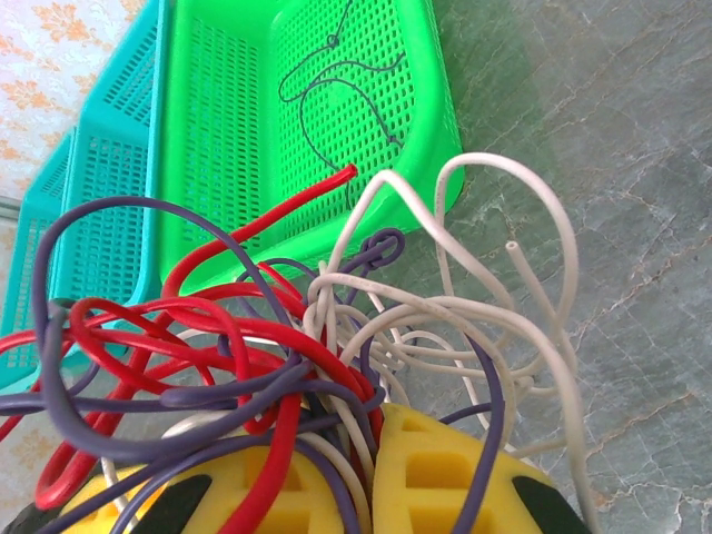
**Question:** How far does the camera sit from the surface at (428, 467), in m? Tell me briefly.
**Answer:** Looks like 0.071m.

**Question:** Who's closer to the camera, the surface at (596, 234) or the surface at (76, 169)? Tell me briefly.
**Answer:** That's the surface at (596, 234).

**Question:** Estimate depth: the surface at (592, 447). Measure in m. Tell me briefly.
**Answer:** It's about 0.209m away.

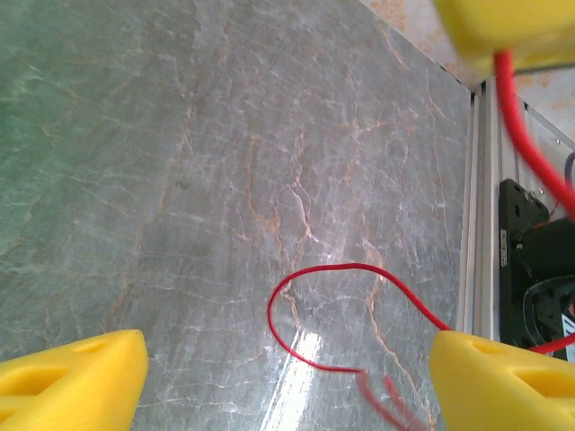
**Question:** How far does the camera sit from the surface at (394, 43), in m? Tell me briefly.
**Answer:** Looks like 0.423m.

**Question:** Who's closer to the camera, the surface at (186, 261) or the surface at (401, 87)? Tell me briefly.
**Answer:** That's the surface at (186, 261).

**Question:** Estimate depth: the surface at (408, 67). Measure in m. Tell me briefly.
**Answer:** It's about 0.412m away.

